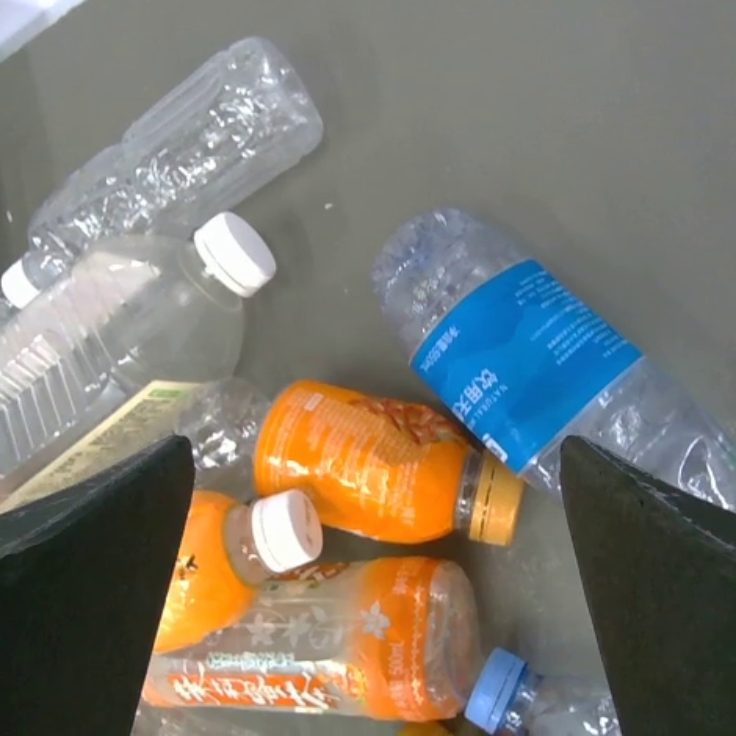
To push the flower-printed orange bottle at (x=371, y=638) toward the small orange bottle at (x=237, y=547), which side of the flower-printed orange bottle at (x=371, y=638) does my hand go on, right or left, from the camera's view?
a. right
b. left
a. right
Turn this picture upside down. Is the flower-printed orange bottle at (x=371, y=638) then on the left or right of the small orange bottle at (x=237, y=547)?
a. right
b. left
b. left
